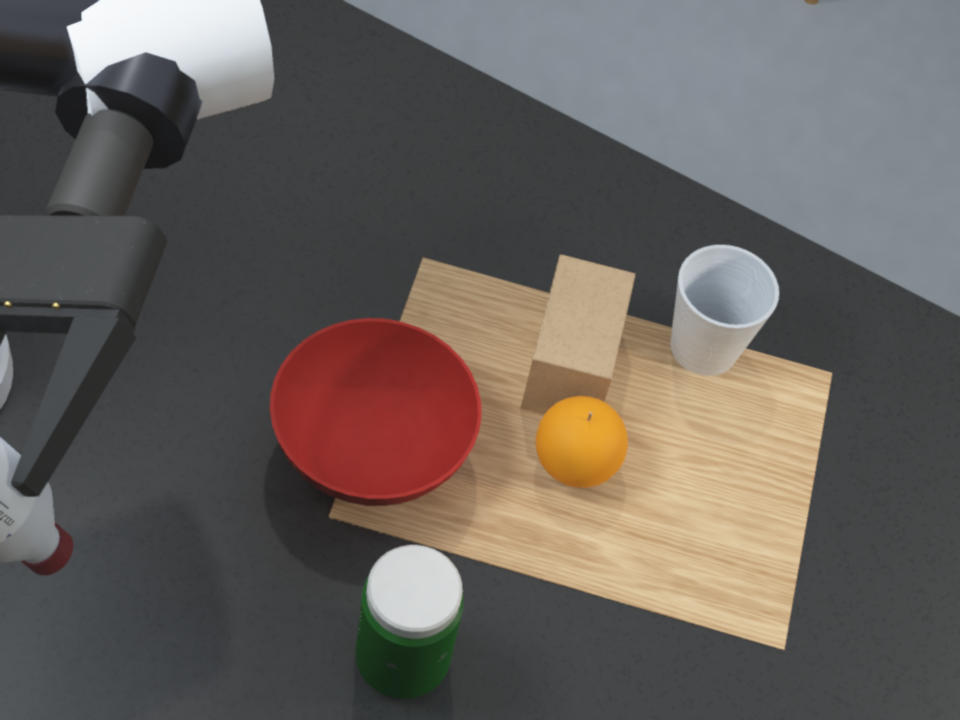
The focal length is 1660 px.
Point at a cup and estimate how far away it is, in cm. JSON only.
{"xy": [721, 298], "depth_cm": 140.6}
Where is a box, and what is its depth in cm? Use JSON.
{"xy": [578, 334], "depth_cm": 131.8}
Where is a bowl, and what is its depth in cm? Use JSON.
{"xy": [375, 411], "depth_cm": 134.1}
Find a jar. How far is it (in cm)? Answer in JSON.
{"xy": [408, 621], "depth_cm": 111.8}
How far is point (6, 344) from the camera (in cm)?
130.6
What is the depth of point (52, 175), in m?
1.443
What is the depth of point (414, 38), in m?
1.580
